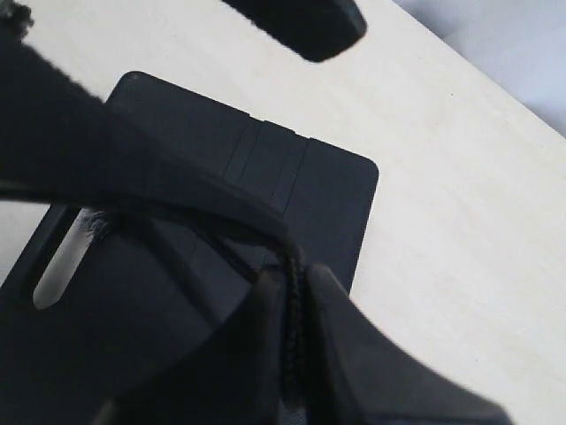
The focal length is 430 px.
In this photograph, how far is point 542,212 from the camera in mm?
438

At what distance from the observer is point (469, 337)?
1.203 ft

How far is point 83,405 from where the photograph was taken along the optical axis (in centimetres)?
24.6

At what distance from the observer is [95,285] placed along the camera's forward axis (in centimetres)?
27.3

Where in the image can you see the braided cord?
[290, 328]

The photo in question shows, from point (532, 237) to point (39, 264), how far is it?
0.423 m

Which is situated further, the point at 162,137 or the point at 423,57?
the point at 423,57

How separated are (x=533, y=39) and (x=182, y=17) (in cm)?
36.3

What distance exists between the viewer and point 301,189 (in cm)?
32.6

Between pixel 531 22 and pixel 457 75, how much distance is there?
0.280 ft

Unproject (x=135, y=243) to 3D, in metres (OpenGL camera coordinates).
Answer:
(-0.097, -0.032, -0.288)

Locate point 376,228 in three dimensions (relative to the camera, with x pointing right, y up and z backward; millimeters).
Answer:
(85, -31, -394)

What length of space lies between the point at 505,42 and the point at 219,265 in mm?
398

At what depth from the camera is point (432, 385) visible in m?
0.065

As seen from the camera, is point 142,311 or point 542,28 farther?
point 542,28

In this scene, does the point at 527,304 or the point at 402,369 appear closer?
the point at 402,369

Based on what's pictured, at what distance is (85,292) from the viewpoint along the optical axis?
0.889ft

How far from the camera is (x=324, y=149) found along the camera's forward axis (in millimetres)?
343
